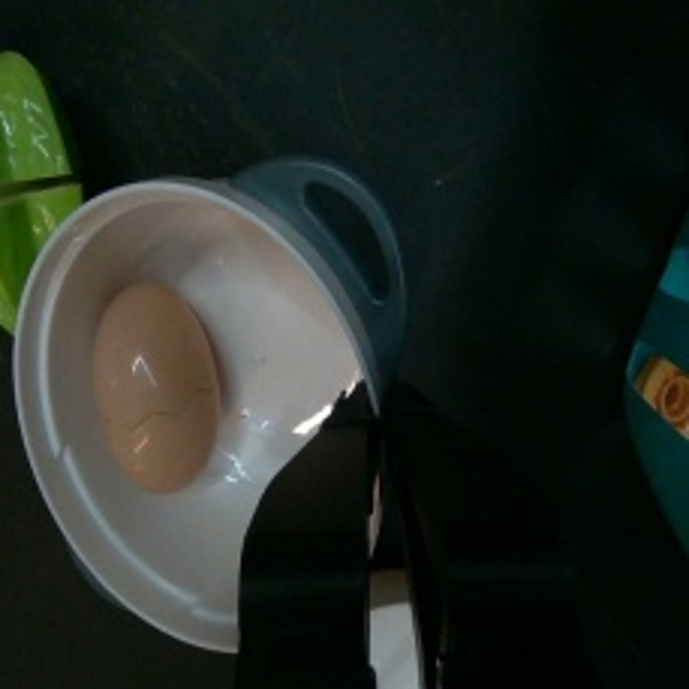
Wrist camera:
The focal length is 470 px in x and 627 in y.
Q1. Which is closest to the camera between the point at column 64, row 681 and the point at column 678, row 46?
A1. It's the point at column 678, row 46.

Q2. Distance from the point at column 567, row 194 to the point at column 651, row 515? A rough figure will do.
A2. Just about 13 cm.

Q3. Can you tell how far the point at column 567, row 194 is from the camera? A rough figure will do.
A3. 19 cm from the camera.

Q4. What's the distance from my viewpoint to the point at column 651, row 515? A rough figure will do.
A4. Approximately 22 cm.

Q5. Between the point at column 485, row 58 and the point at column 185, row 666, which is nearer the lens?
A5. The point at column 485, row 58.

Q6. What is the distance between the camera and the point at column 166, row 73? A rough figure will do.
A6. The point at column 166, row 73 sits about 18 cm away.

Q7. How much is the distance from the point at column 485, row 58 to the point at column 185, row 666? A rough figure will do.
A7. Around 24 cm.

